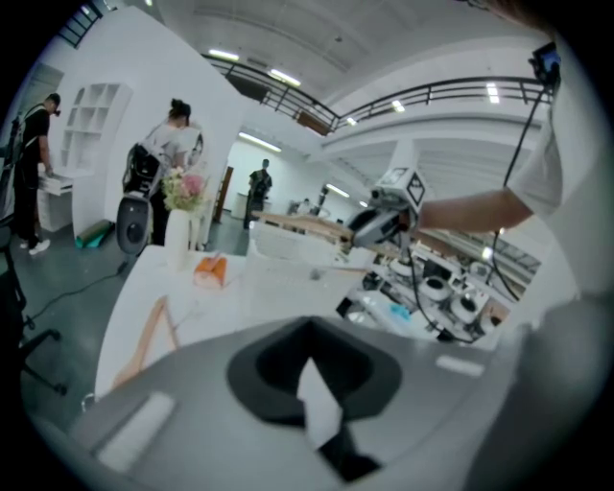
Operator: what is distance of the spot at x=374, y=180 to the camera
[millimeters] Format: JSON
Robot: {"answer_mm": 4088}
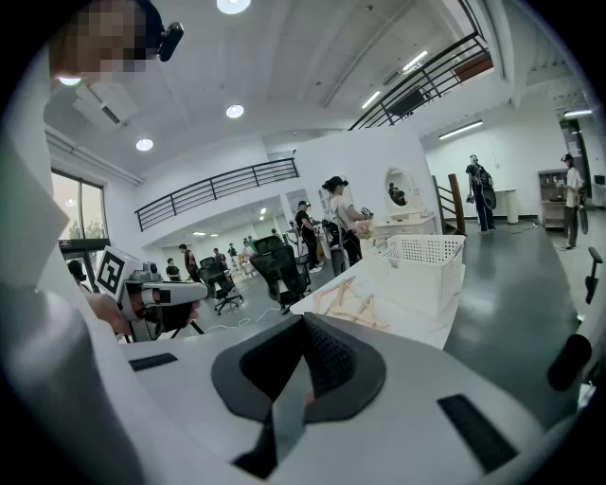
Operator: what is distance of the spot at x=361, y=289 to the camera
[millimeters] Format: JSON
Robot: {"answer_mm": 718}
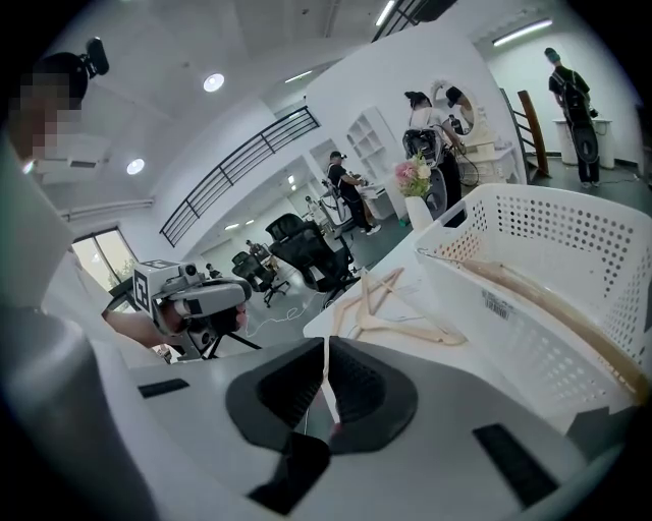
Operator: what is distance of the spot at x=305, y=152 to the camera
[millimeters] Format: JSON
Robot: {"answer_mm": 3734}
